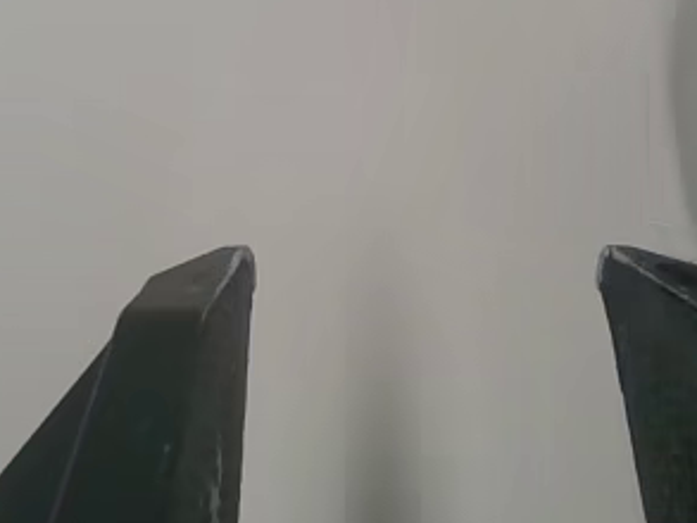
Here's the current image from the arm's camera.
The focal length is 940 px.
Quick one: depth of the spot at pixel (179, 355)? 7.2 centimeters
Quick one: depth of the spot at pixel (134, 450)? 6.5 centimeters
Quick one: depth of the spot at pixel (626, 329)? 9.3 centimeters
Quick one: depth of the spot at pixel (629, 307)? 9.2 centimeters
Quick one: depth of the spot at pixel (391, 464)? 15.9 centimeters
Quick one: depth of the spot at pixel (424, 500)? 15.6 centimeters
